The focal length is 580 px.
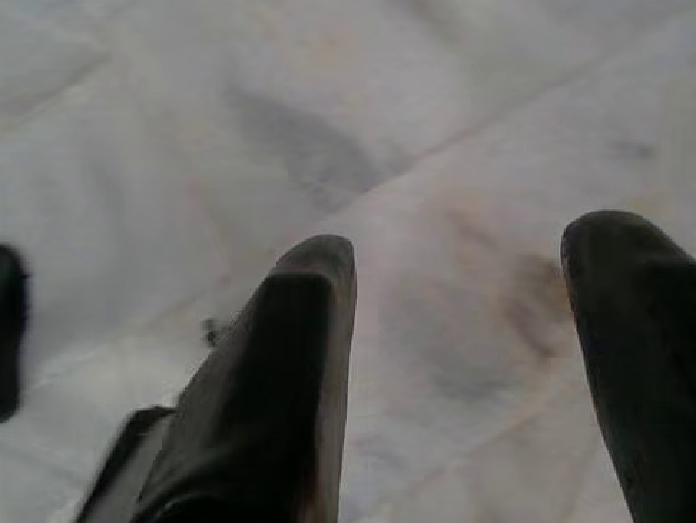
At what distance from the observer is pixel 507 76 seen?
0.626 meters

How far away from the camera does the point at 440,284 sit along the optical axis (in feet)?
2.111

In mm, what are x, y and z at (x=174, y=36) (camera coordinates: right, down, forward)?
(-188, -243, 621)

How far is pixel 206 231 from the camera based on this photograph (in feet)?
2.083

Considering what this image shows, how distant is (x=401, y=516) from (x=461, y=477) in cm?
8.2

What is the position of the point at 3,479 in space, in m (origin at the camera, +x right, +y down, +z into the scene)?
(-0.375, 0.237, 0.654)

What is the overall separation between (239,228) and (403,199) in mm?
181

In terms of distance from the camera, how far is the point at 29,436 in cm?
64.9

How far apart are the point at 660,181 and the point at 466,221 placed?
0.760 feet

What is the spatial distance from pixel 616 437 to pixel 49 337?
672mm

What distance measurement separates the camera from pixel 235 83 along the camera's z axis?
0.625m

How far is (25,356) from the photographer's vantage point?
644mm

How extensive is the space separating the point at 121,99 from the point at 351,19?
0.264 metres

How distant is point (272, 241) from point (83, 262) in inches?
8.07

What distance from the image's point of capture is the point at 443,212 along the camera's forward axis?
2.092 feet

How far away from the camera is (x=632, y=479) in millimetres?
72

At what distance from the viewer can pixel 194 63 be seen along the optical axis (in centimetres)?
62.3

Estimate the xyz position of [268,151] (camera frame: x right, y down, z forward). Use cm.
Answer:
(-8.6, -12.1, 62.9)
